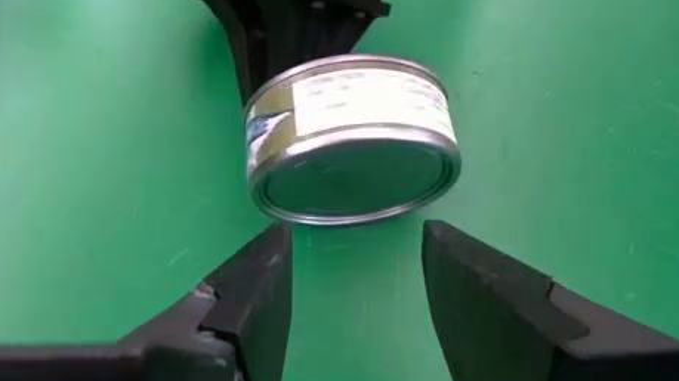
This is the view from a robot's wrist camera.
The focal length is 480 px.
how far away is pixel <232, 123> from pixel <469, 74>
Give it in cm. 13.2 cm
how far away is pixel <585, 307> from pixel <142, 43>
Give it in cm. 27.9 cm
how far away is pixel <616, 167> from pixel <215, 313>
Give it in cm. 23.5 cm
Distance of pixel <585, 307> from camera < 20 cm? yes
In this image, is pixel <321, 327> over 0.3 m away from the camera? no
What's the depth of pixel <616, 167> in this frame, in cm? 24.3 cm
